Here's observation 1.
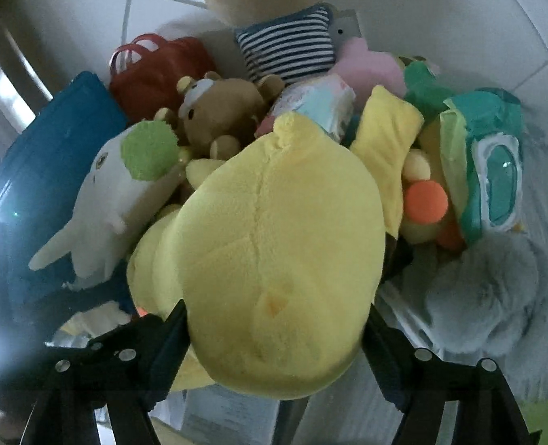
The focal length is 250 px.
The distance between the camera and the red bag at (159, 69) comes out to 38.5 cm.
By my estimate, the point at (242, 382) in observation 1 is 8.6 cm from the camera.
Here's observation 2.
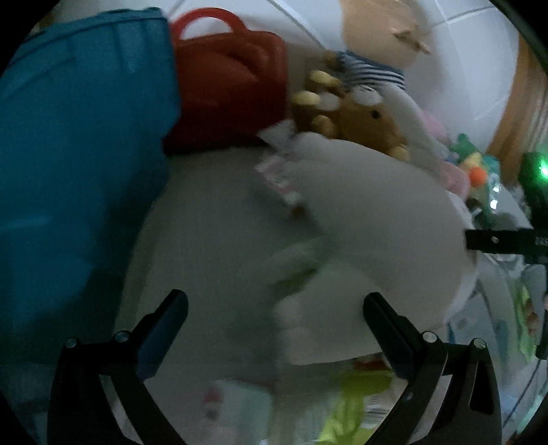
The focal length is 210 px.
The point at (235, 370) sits 16.8 cm from the camera.
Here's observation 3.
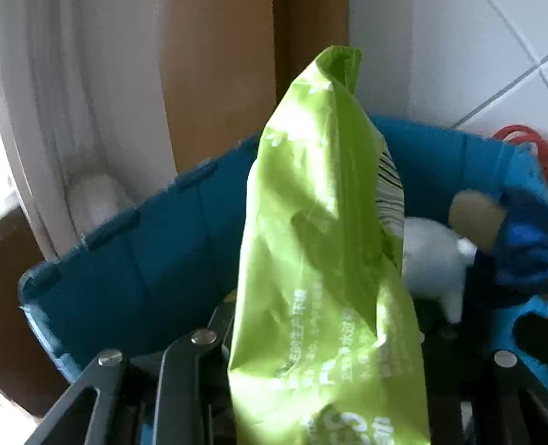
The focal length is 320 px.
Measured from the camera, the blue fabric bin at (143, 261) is 29.6 cm away.
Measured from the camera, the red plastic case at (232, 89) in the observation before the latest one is 28.8 cm away.
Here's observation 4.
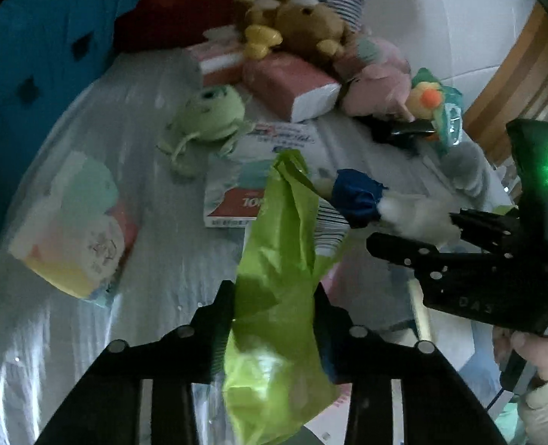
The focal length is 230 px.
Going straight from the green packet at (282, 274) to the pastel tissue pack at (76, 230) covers 11.1 cm.
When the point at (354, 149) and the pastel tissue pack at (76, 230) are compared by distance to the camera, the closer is the pastel tissue pack at (76, 230).
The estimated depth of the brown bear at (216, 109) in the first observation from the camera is 27.5 cm.
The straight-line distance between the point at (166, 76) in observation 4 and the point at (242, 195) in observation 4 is 26.6 cm.
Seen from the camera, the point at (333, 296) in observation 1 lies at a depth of 9.4 cm.
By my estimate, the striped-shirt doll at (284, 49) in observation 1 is 29.4 cm from the camera.
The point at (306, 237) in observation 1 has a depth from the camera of 10.0 cm.
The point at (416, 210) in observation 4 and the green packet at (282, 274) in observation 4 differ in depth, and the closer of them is the green packet at (282, 274) in observation 4.
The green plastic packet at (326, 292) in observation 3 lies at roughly 6.6 cm from the camera.
